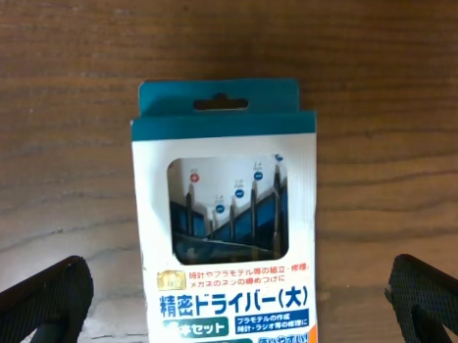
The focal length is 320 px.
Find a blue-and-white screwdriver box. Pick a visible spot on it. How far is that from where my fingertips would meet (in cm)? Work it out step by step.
Where the fingertips would meet: at (233, 281), depth ≈ 9.5 cm
Blue-and-white screwdriver box: at (225, 131), depth ≈ 12.8 cm
Forward = object depth - fingertip depth = 12.8 - 9.5 = 3.3 cm
Right of the fingertips ≈ -0.4 cm
Down from the fingertips ≈ -4.8 cm
Total distance = √(forward² + right² + down²) = √(3.3² + (-0.4)² + (-4.8)²) = 5.8 cm
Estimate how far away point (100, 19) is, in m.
0.141
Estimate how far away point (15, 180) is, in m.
0.144
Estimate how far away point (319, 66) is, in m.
0.151
